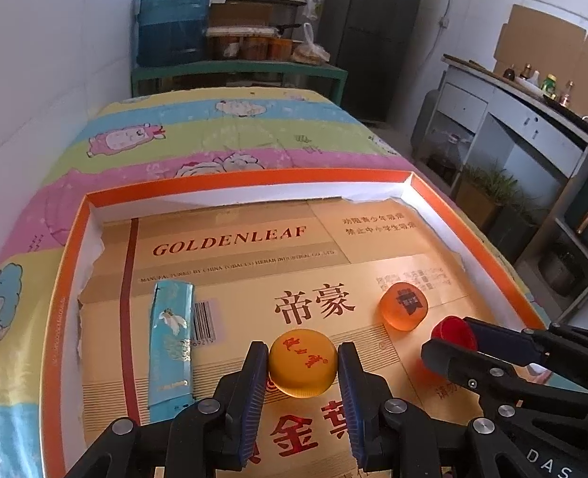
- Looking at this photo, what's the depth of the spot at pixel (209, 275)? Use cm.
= 17.4
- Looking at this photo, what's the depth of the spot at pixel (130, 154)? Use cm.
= 30.0
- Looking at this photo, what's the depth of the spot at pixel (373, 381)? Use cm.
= 8.8
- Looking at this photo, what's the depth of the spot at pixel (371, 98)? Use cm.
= 205.6
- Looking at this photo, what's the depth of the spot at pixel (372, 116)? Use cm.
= 217.5
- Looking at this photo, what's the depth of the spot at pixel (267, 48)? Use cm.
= 95.2
